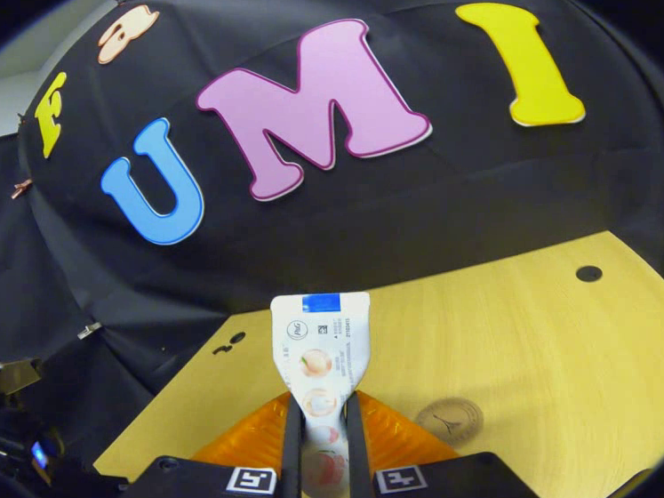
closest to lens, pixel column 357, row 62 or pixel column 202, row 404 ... Pixel column 357, row 62.
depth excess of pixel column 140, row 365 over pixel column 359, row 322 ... 64 cm.
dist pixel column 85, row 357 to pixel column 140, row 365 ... 22 cm.
